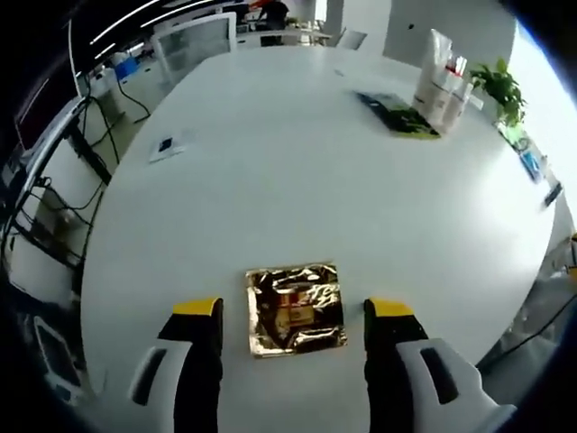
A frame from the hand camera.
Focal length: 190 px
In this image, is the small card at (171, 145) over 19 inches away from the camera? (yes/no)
No

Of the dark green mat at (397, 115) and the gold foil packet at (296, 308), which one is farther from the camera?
The dark green mat

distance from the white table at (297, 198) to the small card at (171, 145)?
7.6 inches

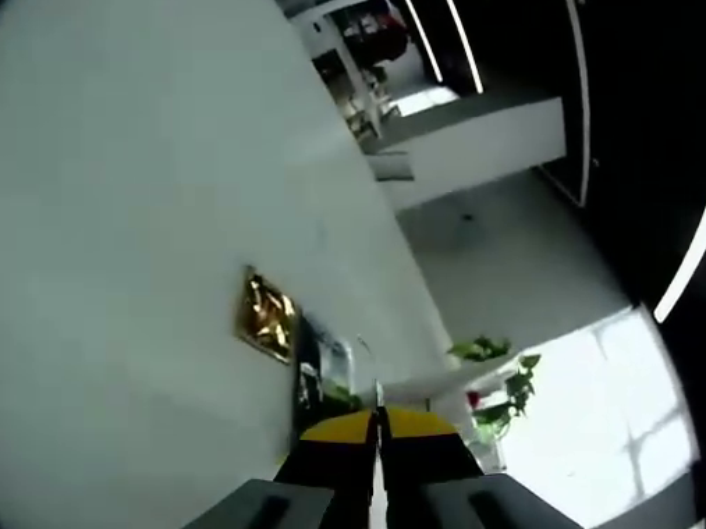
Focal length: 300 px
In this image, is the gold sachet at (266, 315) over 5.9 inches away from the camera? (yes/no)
Yes

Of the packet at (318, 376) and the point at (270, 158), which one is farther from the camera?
The point at (270, 158)

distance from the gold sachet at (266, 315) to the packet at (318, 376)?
2.9 inches

